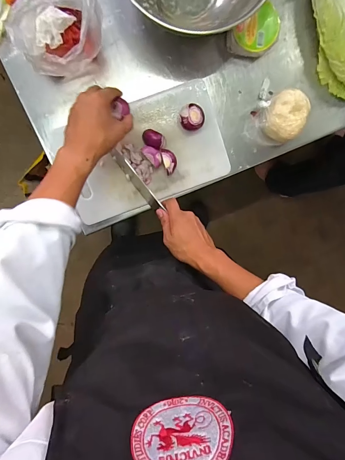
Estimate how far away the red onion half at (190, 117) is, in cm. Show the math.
Edges: (192, 103), (192, 131)
True span ≈ 5.6 cm
Span in pixels = 131 − 103 = 28 px
Focal length ≈ 290 px
Distance from the camera = focal length × true span ÷ span in pixels = 290 × 5.6 ÷ 28 = 58.0 cm
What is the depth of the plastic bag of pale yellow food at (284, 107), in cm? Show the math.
Edges: (289, 88), (268, 145)
True span ≈ 12.1 cm
Span in pixels = √((289 − 268)² + (145 − 88)²) = 61 px
Distance from the camera = focal length × true span ÷ span in pixels = 290 × 12.1 ÷ 61 = 57.5 cm
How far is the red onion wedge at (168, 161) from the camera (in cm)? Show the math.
Edges: (163, 148), (171, 174)
True span ≈ 5.5 cm
Span in pixels = √((171 − 163)² + (174 − 148)²) = 27 px
Distance from the camera = focal length × true span ÷ span in pixels = 290 × 5.5 ÷ 27 = 59.1 cm
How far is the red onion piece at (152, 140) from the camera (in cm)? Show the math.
Edges: (142, 134), (164, 143)
True span ≈ 4.9 cm
Span in pixels = √((164 − 142)² + (143 − 134)²) = 24 px
Distance from the camera = focal length × true span ÷ span in pixels = 290 × 4.9 ÷ 24 = 59.2 cm
